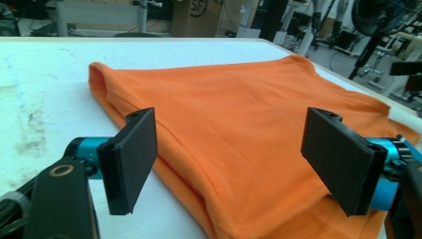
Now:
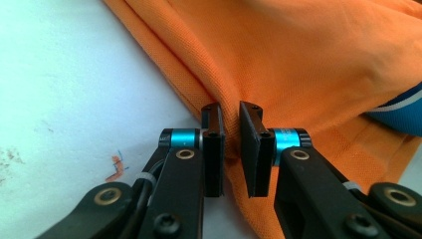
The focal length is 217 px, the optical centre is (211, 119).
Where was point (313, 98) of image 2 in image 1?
[288, 189]
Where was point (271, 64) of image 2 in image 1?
[253, 168]
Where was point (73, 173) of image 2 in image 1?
out of view
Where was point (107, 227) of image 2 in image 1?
on the gripper
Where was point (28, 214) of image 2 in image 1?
out of view
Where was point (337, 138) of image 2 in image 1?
[315, 220]
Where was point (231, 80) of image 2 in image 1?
[226, 186]
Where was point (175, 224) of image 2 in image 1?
on the gripper
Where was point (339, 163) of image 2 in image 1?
out of view
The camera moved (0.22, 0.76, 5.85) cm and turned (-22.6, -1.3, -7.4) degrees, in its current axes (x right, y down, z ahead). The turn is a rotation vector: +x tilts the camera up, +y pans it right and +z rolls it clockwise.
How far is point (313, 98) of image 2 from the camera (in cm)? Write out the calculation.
Same point in image 1: (288, 189)
Lens distortion: small
Without the rotation = (288, 189) rotated by (22.6, 1.3, 7.4) degrees = (286, 111)
Shift in x = 286 - 313 = -27 px
Pixels from centre = 286 - 211 = 75 px
Depth = (focal length * move right - pixels from centre * move ahead) / shift = (217 * 0.22 - 75 * 5.85) / (-27) = (47.74 - 438.75) / (-27) = -391.01 / (-27) = 14.5 cm
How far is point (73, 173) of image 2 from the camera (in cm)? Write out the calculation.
Same point in image 1: out of view, so can't triangulate
Estimated depth: about 8.5 cm
